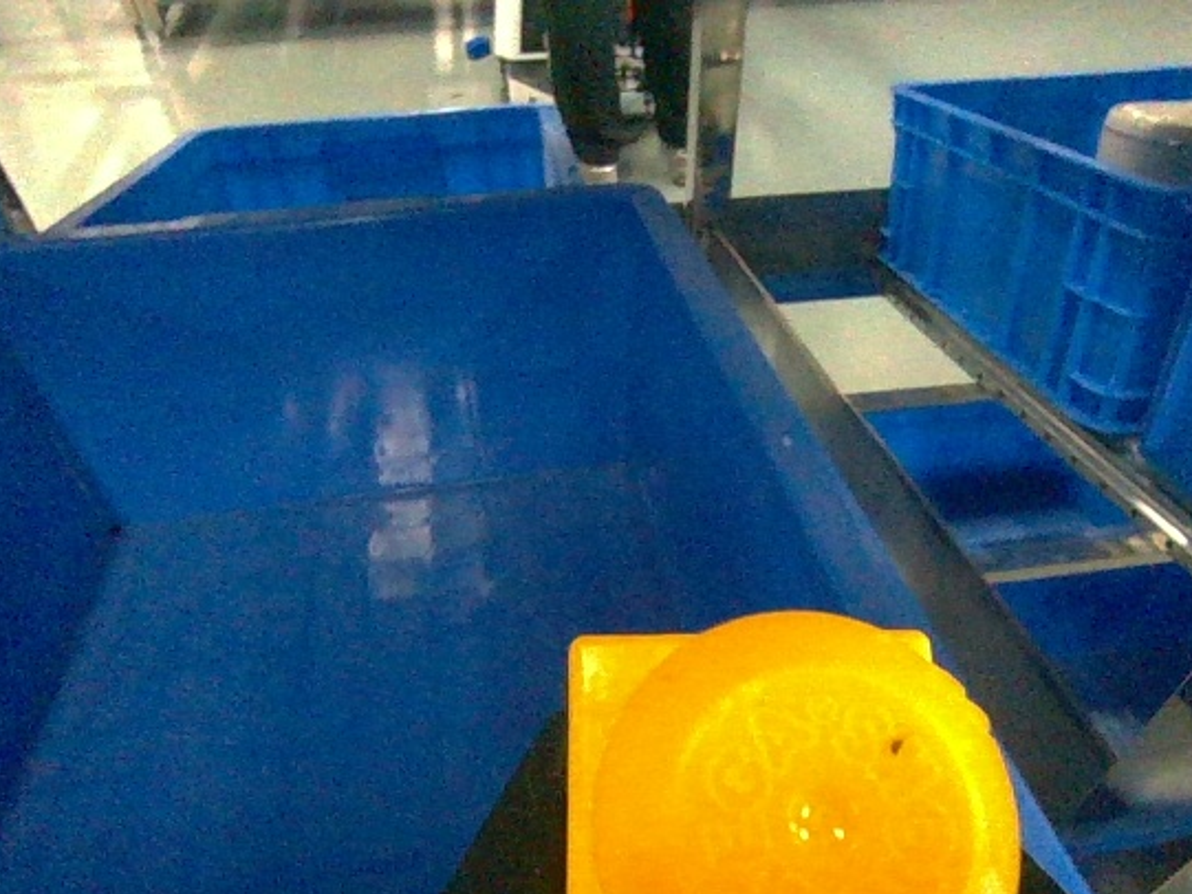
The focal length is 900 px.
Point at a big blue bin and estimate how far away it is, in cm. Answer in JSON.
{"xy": [490, 148], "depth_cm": 81.0}
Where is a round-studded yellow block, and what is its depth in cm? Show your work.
Pixel: (807, 837)
Edge pixels: (596, 834), (1019, 834)
Size in pixels = 1019 - 596 = 423 px
Actual size: about 3.0 cm
Distance = focal length * actual size / size in pixels = 900 * 3.0 / 423 = 6.4 cm
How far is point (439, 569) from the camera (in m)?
0.495
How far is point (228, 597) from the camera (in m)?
0.481
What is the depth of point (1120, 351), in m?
0.571
